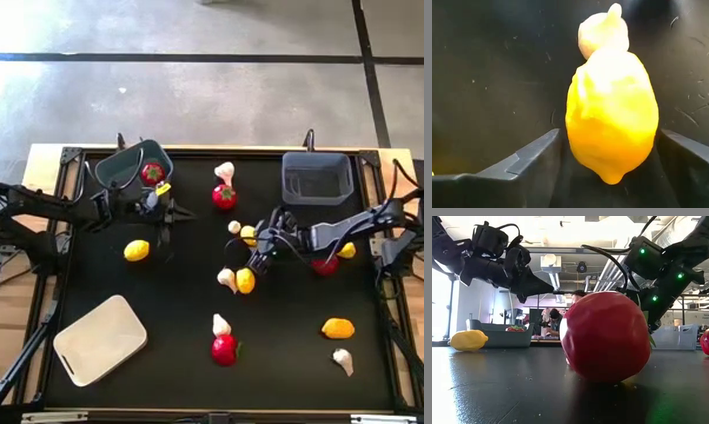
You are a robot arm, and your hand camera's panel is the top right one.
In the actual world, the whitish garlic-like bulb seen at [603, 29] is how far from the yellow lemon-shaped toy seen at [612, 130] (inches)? About 2.8 inches
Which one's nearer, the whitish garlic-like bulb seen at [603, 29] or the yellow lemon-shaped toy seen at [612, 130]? The yellow lemon-shaped toy
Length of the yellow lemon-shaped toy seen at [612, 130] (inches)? About 2.7 inches
